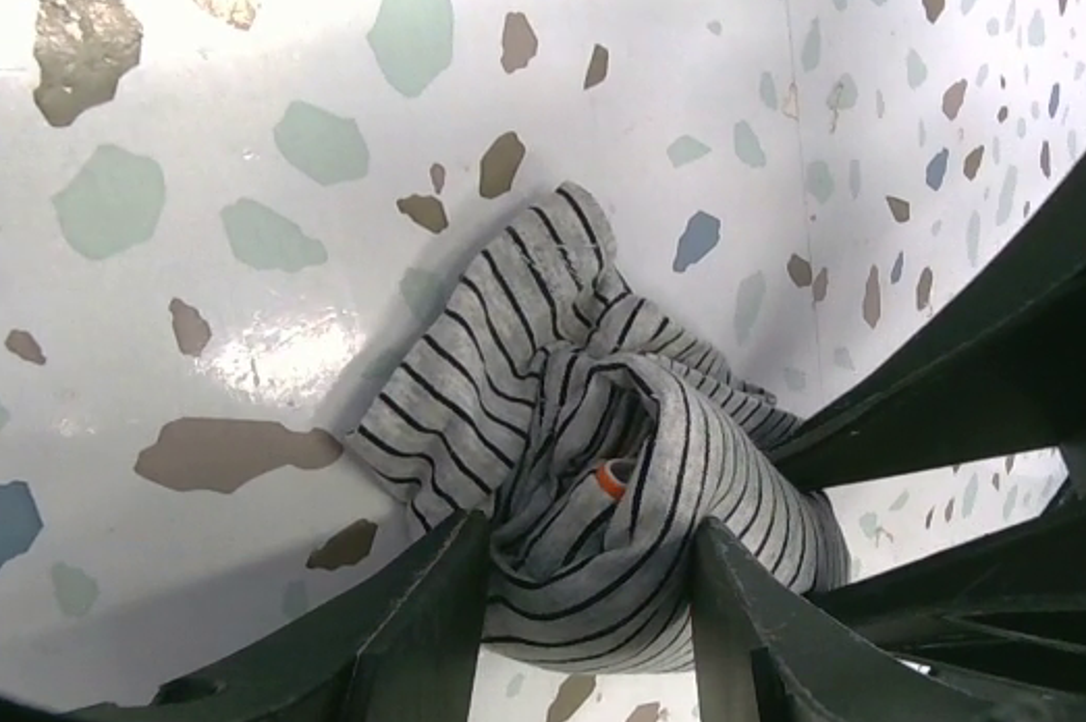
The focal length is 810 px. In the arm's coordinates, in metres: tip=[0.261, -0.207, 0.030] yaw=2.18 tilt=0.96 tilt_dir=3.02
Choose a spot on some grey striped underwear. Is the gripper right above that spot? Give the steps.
Grey striped underwear: pixel (555, 407)
Where the gripper would land: (585, 532)
Error right in the image: about 0.000 m
Error up in the image: about 0.022 m
Image right, in the arm's axes = (cos(yaw), sin(yaw)) = (cos(2.18), sin(2.18)) = (-0.572, 0.820)
Image up, in the arm's axes = (-sin(yaw), cos(yaw)) = (-0.820, -0.572)
Move = error right * image right + error up * image up = 0.000 * (-0.572, 0.820) + 0.022 * (-0.820, -0.572) = (-0.018, -0.013) m
Target = tip + move = (0.261, -0.207) + (-0.018, -0.013) = (0.243, -0.220) m
Length of the move = sqrt((-0.018)^2 + (-0.013)^2) = 0.022 m
Lined up (within 0.02 m)? 0.022 >= 0.02, so no
